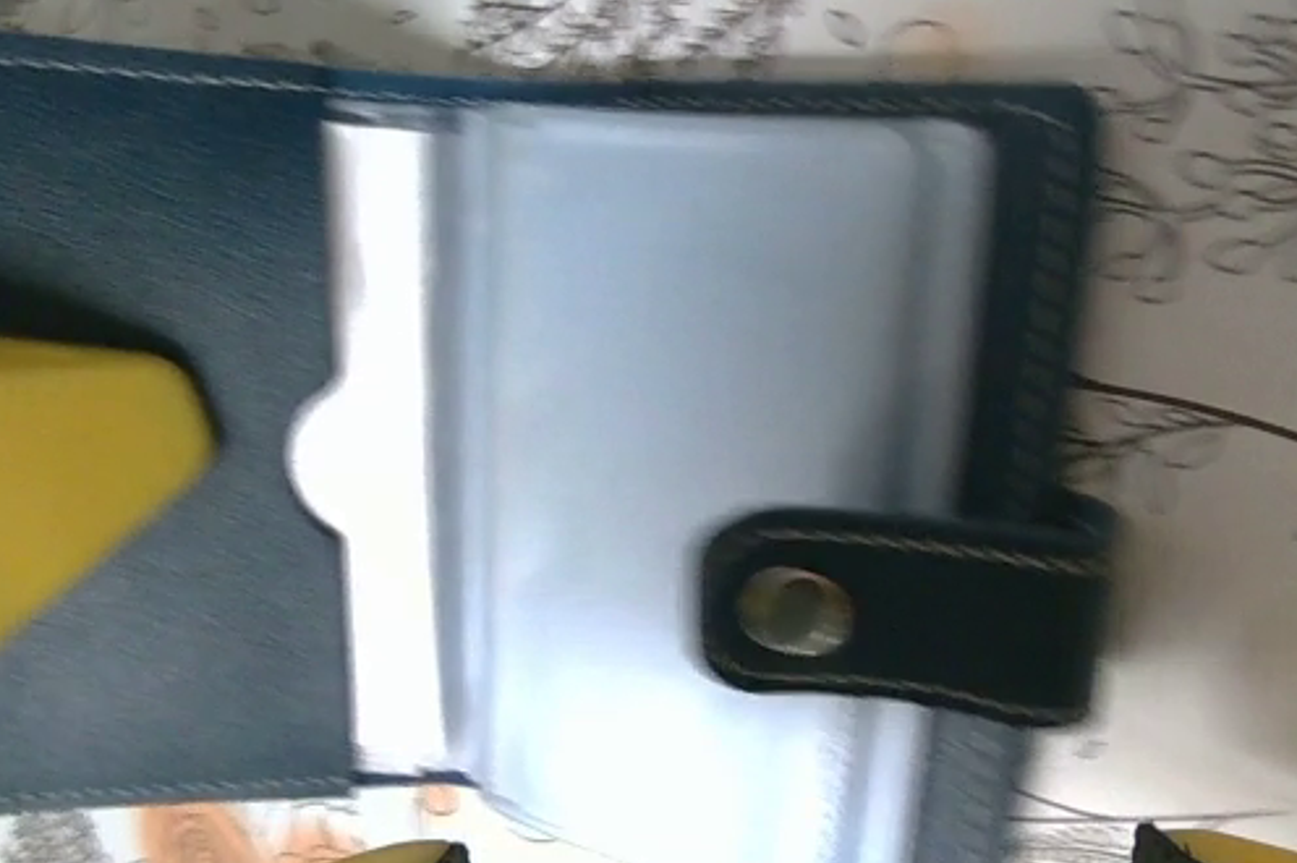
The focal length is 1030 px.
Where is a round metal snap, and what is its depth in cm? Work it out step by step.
Location: (793, 610)
Opposite edges: (738, 611), (851, 611)
Apparent span = 851 - 738 = 113 px
Physical span ≈ 1.2 cm
Depth = focal length × physical span / apparent span = 1030 × 1.2 / 113 = 10.9 cm
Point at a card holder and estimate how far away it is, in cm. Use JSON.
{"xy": [916, 610], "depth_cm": 10.2}
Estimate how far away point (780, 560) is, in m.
0.104
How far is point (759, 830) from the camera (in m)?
0.135
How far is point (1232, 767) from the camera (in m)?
0.109
